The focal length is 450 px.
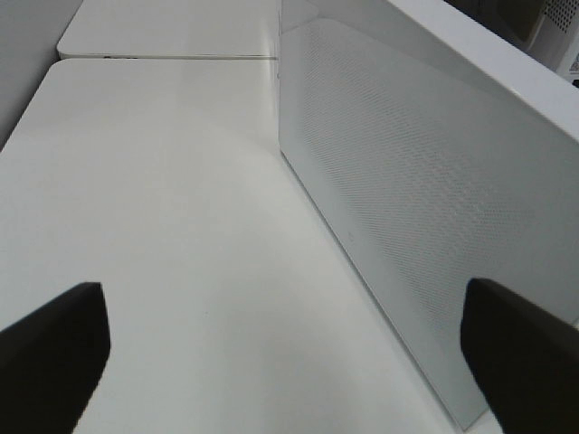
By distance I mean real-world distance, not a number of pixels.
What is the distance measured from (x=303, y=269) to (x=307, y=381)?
4.13 inches

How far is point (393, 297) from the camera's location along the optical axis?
371 millimetres

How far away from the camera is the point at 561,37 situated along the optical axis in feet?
1.637

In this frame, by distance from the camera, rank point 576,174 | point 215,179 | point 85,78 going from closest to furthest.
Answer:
point 576,174, point 215,179, point 85,78

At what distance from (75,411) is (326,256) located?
1.137 ft

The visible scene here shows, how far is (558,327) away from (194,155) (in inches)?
19.06

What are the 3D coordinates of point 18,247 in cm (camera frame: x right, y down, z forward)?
(-26.5, 4.9, 44.4)

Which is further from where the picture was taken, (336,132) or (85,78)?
(85,78)

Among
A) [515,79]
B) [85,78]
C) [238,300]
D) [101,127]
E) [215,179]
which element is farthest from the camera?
[85,78]

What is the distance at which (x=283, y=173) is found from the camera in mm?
519

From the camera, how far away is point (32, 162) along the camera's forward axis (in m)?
0.529

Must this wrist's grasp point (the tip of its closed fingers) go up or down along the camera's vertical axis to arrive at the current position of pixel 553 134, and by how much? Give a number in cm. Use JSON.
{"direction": "up", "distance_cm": 5.8}

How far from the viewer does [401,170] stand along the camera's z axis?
0.995 feet

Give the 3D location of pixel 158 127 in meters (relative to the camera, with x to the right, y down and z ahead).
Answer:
(-0.166, -0.089, 0.575)

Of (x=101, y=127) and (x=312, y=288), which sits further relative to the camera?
(x=101, y=127)

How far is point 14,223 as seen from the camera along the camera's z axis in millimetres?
465

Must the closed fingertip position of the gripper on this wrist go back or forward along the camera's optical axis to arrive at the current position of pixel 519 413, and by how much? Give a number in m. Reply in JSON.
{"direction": "back", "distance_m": 0.024}

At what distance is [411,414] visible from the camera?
340mm

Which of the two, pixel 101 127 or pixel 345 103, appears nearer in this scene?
pixel 345 103

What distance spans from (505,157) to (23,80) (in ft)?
2.063

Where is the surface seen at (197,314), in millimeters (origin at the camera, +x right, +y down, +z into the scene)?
(-80, 104, 396)

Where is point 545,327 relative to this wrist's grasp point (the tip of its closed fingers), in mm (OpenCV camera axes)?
(52, -5, -29)

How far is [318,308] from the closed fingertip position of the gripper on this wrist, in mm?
289

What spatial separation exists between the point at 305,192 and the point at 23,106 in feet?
1.364

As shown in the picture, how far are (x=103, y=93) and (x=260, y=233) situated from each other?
13.25 inches

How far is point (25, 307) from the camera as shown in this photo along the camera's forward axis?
1.311ft

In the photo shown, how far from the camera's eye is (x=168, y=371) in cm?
36.2
